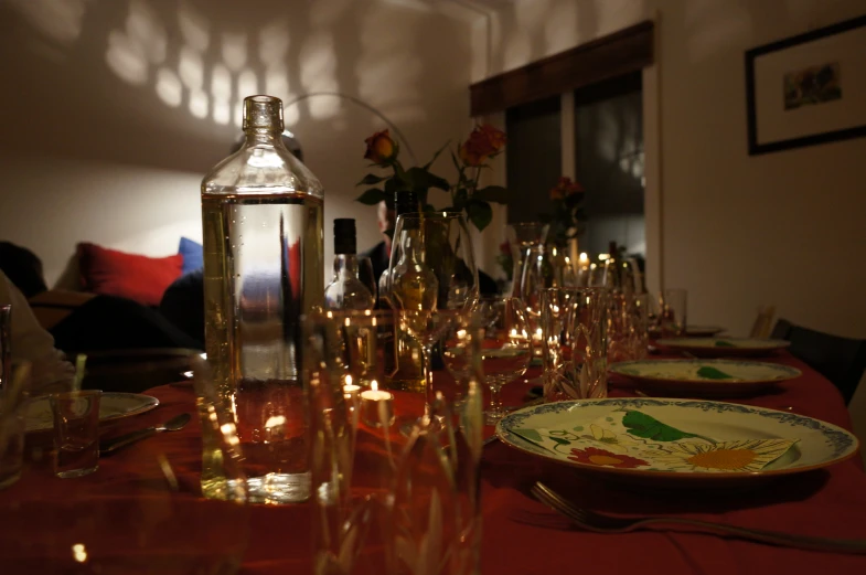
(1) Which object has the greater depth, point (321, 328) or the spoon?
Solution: The spoon
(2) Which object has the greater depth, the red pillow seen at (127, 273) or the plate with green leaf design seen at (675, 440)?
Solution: The red pillow
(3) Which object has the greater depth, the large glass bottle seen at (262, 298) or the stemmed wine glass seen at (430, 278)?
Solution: The stemmed wine glass
